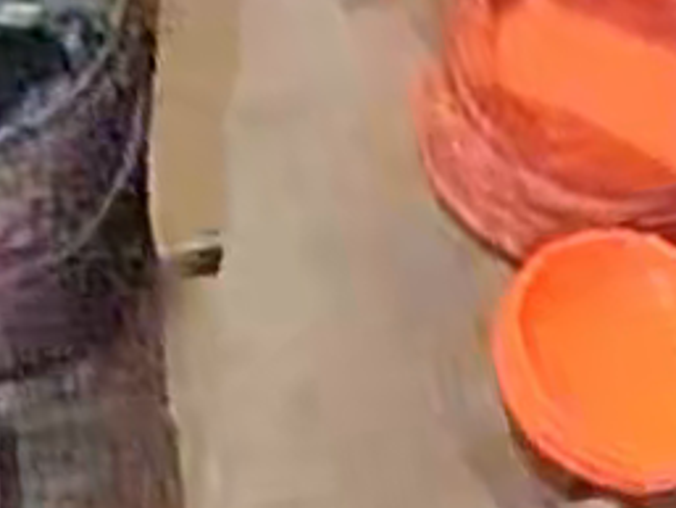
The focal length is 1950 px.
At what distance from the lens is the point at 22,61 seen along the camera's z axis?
4.798 ft

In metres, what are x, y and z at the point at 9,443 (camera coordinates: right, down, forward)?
(-0.265, 0.154, 1.563)

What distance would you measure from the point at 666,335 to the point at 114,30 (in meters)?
1.031

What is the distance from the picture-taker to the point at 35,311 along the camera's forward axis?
149.5 cm

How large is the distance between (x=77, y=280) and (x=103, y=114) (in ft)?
0.465

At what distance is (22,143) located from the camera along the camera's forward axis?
4.574 ft

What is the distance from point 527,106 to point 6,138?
899 mm

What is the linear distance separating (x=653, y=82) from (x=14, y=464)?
1.055 m

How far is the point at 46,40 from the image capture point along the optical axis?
58.79 inches

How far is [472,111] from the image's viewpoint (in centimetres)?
54.5

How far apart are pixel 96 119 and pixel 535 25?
0.865 metres

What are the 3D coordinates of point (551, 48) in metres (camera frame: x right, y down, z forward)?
(0.060, -0.058, 0.567)

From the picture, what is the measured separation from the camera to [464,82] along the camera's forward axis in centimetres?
54.5

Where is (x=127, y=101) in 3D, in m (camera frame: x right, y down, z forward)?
(-0.153, -0.111, 1.415)

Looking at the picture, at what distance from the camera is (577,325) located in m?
0.523

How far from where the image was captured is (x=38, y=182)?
1.391 meters

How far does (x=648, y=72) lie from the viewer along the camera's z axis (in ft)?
1.877
